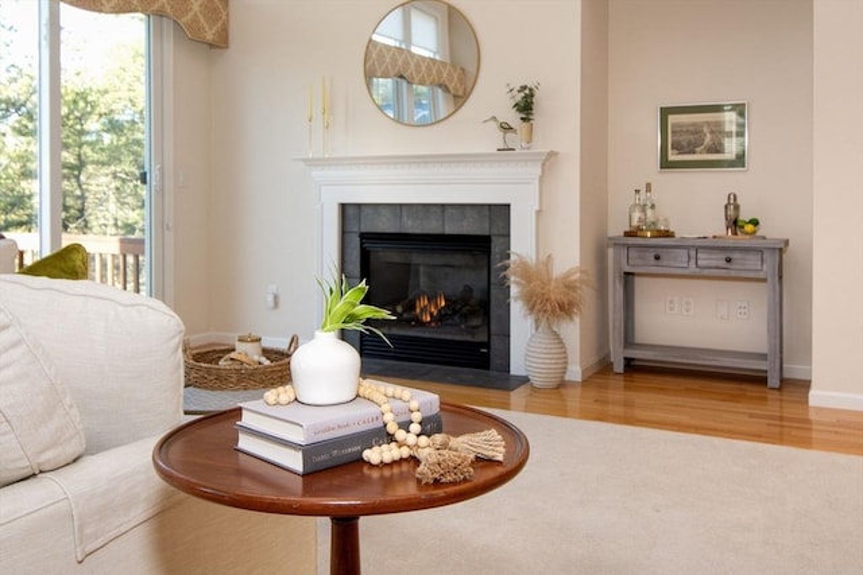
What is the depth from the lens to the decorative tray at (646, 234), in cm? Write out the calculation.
Edge pixels: (623, 234), (674, 233)
Actual size across the line of sight ≈ 30.4 cm
Size in the image = √((674 - 623)² + (234 - 233)²) = 51 px
Focal length ≈ 800 px
Depth = focal length × actual size / size in the image = 800 × 30.4 / 51 = 476.9 cm
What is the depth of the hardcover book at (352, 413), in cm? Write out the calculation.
Edge pixels: (238, 423), (440, 410)
Actual size across the line of sight ≈ 30.4 cm
Size in the image = √((440 - 238)² + (423 - 410)²) = 202 px
Depth = focal length × actual size / size in the image = 800 × 30.4 / 202 = 120.4 cm
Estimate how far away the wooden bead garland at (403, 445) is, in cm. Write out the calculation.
Edge pixels: (276, 387), (469, 477)
Actual size across the line of sight ≈ 32.4 cm
Size in the image = √((469 - 276)² + (477 - 387)²) = 213 px
Depth = focal length × actual size / size in the image = 800 × 32.4 / 213 = 121.7 cm
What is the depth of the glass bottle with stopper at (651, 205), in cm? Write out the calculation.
Edge pixels: (648, 181), (651, 229)
Actual size across the line of sight ≈ 28.8 cm
Size in the image = √((651 - 648)² + (229 - 181)²) = 48 px
Depth = focal length × actual size / size in the image = 800 × 28.8 / 48 = 480.0 cm
